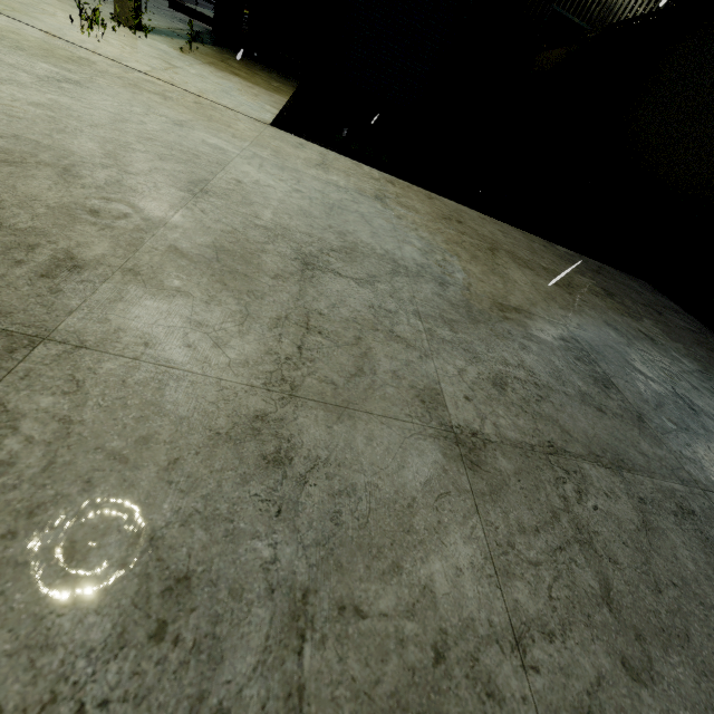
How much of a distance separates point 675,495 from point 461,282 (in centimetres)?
154

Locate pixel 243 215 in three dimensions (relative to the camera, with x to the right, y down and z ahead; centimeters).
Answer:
(-61, -77, 194)

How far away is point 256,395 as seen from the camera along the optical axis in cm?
106

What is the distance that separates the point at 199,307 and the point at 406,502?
941 millimetres

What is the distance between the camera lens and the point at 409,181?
874 cm

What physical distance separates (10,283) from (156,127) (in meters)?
2.03

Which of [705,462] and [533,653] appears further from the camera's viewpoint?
[705,462]

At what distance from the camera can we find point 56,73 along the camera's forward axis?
256 centimetres

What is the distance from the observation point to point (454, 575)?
2.86 ft

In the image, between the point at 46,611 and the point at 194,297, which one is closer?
the point at 46,611

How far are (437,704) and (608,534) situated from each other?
2.72ft

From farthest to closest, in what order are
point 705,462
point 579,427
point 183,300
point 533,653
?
point 705,462, point 579,427, point 183,300, point 533,653

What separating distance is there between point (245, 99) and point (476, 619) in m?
5.37

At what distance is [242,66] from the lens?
660 cm

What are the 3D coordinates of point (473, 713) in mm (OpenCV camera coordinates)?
(223, 683, 684)

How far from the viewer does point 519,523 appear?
1.06 m

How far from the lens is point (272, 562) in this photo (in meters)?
0.75

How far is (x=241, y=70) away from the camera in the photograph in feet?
20.0

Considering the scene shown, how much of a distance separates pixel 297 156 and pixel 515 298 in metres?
2.31

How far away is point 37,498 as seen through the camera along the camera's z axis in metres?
0.69

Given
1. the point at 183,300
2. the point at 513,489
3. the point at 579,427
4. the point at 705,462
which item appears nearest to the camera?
the point at 513,489

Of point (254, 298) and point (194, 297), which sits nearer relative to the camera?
point (194, 297)

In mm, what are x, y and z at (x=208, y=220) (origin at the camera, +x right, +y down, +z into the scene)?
(-732, -671, 1754)
